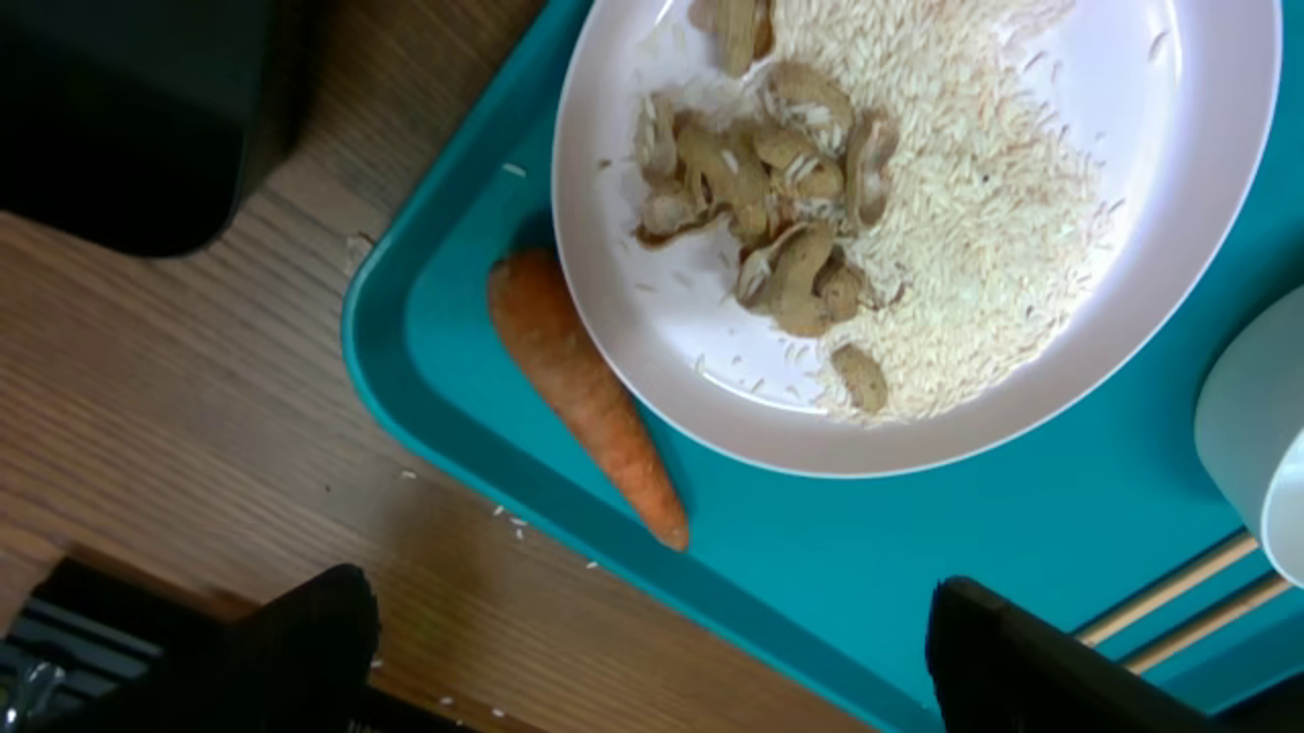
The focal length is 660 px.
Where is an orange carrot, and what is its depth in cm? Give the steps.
Position in the image: (532, 308)
Edges: (563, 420), (622, 388)
Size in pixels = √((622 − 563)² + (420 − 388)²) = 67 px
Actual size ≈ 2.0 cm
Distance = focal length × actual size / size in pixels = 660 × 2.0 / 67 = 19.7 cm
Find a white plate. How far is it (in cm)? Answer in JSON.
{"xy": [1178, 108], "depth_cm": 17.9}
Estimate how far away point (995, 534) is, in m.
0.266
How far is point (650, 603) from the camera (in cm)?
28.5
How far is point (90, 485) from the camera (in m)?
0.244
